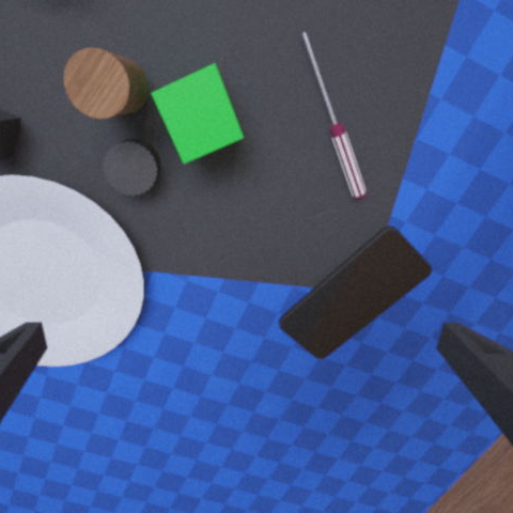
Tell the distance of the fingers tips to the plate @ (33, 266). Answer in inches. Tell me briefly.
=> 13.0 inches, roughly.
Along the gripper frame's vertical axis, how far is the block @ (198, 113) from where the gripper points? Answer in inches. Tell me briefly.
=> Around 1.4 inches up, I think.
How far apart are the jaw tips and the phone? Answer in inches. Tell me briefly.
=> Looks like 12.4 inches.
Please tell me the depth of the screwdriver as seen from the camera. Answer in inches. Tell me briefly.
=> 12.3 inches.
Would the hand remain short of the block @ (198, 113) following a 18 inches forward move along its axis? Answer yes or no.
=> no
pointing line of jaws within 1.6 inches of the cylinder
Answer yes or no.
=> no
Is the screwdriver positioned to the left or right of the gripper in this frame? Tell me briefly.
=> Right, I think.
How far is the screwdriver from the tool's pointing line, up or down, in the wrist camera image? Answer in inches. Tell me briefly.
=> A correction of 0.5 inches up.
